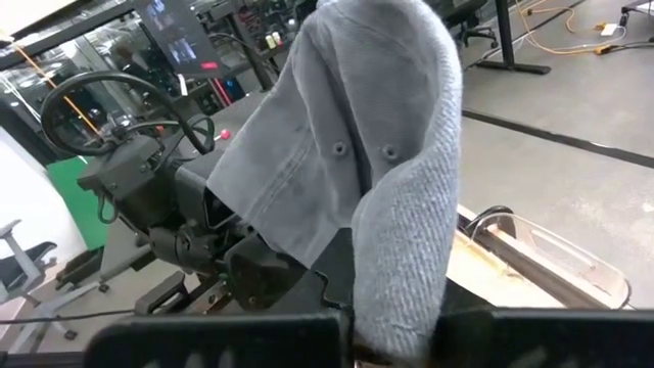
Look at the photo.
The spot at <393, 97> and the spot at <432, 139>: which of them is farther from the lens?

The spot at <393, 97>

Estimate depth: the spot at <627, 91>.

2024 millimetres

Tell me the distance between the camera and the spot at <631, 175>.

1540 millimetres

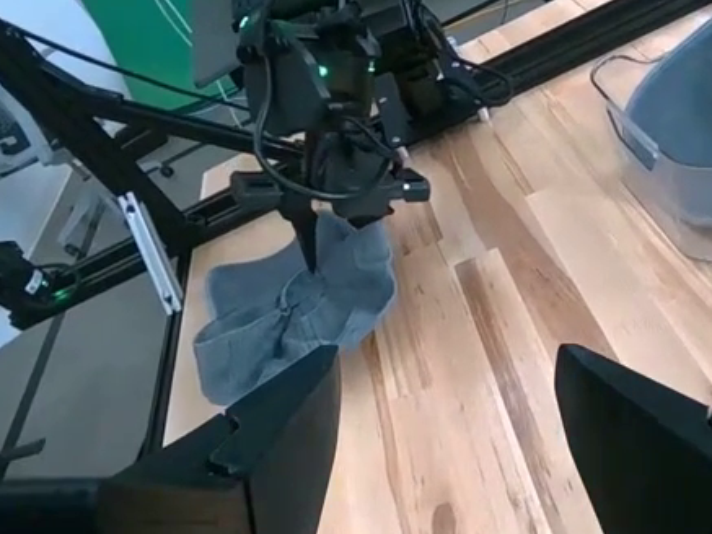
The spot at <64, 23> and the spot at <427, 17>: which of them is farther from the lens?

The spot at <64, 23>

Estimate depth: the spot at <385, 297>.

465 millimetres

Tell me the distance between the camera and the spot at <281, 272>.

576 millimetres

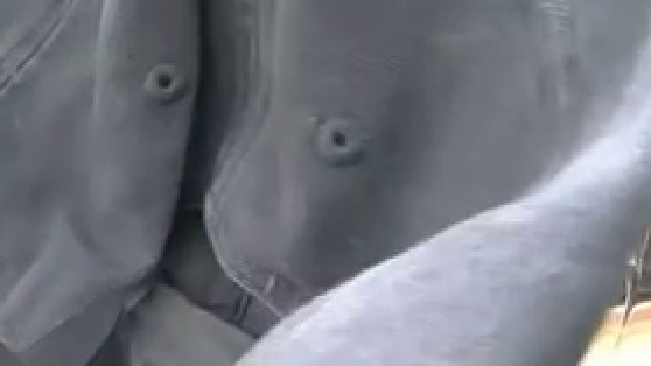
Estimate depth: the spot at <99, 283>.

177 millimetres

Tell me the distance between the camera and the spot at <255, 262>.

161 millimetres

